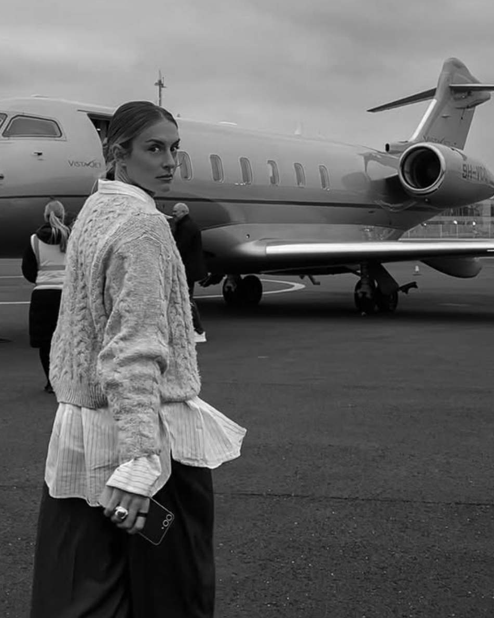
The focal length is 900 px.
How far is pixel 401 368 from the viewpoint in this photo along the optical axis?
30.4ft

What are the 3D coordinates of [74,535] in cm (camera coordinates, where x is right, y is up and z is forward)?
(-45, -58, 238)

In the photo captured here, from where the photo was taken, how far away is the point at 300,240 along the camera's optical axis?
53.8 feet

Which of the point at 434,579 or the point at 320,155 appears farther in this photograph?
the point at 320,155

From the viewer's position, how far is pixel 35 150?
1173 centimetres

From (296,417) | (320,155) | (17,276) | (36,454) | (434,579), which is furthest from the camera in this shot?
(17,276)

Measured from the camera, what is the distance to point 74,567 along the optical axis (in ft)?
7.80

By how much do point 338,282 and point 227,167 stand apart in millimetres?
13432

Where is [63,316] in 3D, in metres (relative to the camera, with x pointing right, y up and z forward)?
(-0.50, -0.02, 2.44)

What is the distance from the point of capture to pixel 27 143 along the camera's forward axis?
11.7m

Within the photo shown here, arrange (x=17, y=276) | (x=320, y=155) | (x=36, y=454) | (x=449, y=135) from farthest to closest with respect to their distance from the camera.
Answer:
1. (x=17, y=276)
2. (x=449, y=135)
3. (x=320, y=155)
4. (x=36, y=454)

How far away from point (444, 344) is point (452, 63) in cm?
1217

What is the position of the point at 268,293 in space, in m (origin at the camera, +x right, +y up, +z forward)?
(0.50, 0.38, 21.62)

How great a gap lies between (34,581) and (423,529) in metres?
2.39

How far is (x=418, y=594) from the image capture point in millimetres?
3625

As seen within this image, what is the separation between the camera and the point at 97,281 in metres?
2.33

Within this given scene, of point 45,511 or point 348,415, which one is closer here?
point 45,511

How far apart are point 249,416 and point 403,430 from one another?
1182 millimetres

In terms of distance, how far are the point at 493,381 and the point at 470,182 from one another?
11.2 metres

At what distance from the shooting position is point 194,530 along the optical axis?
2511 mm

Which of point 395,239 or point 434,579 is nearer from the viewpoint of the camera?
point 434,579

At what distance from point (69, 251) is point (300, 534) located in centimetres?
232

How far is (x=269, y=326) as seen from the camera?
13633mm
